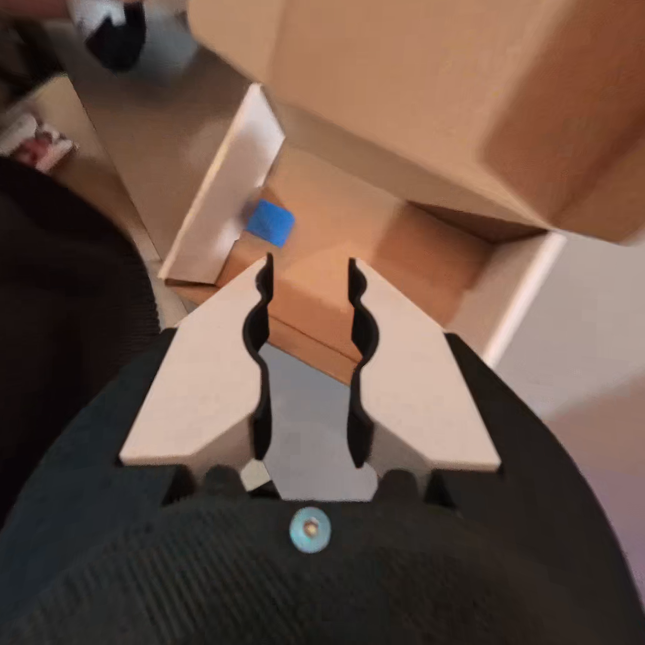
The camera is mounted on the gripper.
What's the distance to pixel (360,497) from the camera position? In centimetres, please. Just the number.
23.0
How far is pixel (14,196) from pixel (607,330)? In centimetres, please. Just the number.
40.7
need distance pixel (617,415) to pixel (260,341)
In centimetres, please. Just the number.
22.6
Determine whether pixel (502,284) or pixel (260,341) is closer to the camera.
pixel (260,341)
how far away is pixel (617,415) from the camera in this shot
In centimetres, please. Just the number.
21.6
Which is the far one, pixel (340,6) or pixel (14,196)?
pixel (14,196)
